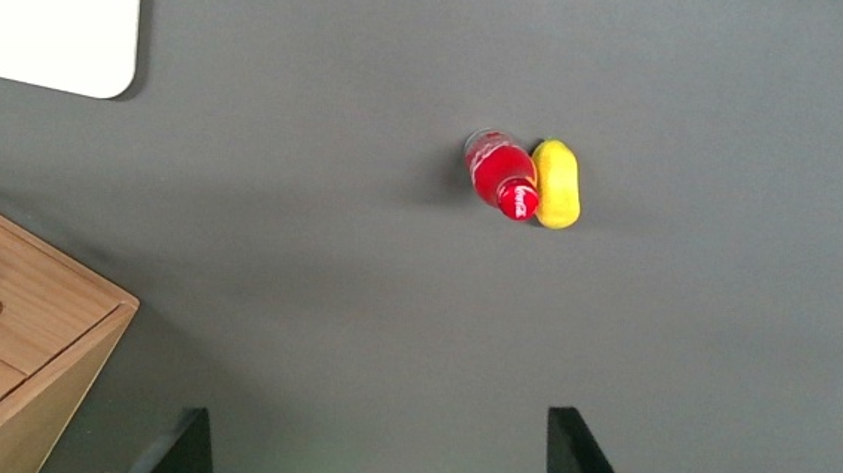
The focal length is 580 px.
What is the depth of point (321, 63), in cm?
53.9
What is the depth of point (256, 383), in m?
0.642
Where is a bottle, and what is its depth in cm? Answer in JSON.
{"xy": [501, 168], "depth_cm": 42.7}
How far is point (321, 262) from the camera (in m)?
0.599
